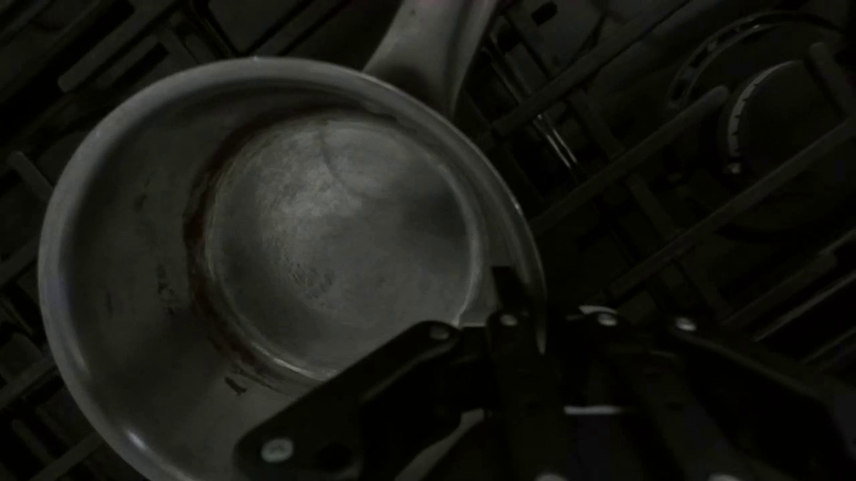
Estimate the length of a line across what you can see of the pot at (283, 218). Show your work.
Real size ≈ 14.3 cm
Edge pixels: (45, 326), (501, 180)
Size in pixels = √((501 - 45)² + (326 - 180)²) = 479 px
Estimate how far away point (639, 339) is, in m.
0.12
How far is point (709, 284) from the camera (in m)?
0.26
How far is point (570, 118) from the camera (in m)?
0.26
